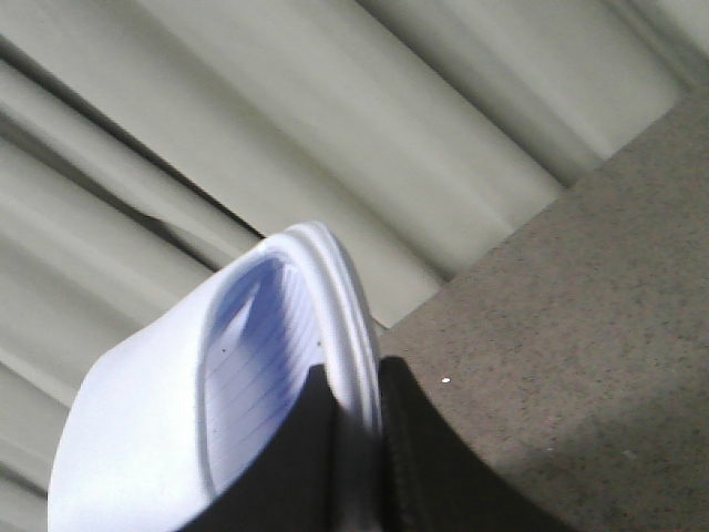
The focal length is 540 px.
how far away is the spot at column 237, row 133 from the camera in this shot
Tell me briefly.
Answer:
The depth is 555 millimeters.
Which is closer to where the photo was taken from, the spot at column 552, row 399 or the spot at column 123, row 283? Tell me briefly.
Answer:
That's the spot at column 552, row 399.
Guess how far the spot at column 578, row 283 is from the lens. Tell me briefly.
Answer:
About 450 millimeters.
